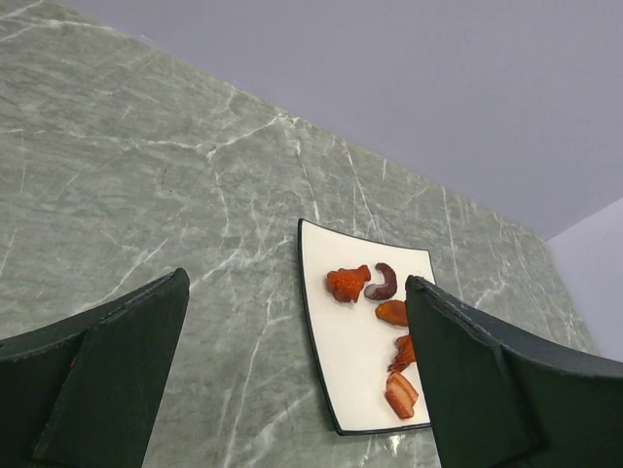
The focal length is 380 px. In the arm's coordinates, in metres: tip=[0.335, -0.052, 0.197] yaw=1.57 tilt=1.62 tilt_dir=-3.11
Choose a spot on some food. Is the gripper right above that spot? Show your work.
Food: pixel (384, 292)
Spot straight below the gripper: (161, 411)
Error right in the image ≈ 0.203 m
Error up in the image ≈ 0.162 m
Image right, in the arm's axes = (cos(yaw), sin(yaw)) = (cos(1.57), sin(1.57)) = (0.001, 1.000)
Image up, in the arm's axes = (-sin(yaw), cos(yaw)) = (-1.000, 0.001)
Move = error right * image right + error up * image up = 0.203 * (0.001, 1.000) + 0.162 * (-1.000, 0.001) = (-0.162, 0.203) m
Goal = tip + move = (0.335, -0.052) + (-0.162, 0.203) = (0.173, 0.151) m
Length of the move = sqrt((-0.162)^2 + 0.203^2) = 0.260 m
Lined up (within 0.02 m)? 0.260 >= 0.02, so no
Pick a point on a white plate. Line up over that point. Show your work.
White plate: pixel (353, 346)
Spot straight below the gripper: (161, 411)
Error right in the image ≈ 0.162 m
Error up in the image ≈ 0.088 m
Image right, in the arm's axes = (cos(yaw), sin(yaw)) = (cos(1.57), sin(1.57)) = (0.001, 1.000)
Image up, in the arm's axes = (-sin(yaw), cos(yaw)) = (-1.000, 0.001)
Move = error right * image right + error up * image up = 0.162 * (0.001, 1.000) + 0.088 * (-1.000, 0.001) = (-0.088, 0.162) m
Goal = tip + move = (0.335, -0.052) + (-0.088, 0.162) = (0.247, 0.110) m
Length of the move = sqrt((-0.088)^2 + 0.162^2) = 0.184 m
Lined up already (within 0.02 m)? 0.184 >= 0.02, so no
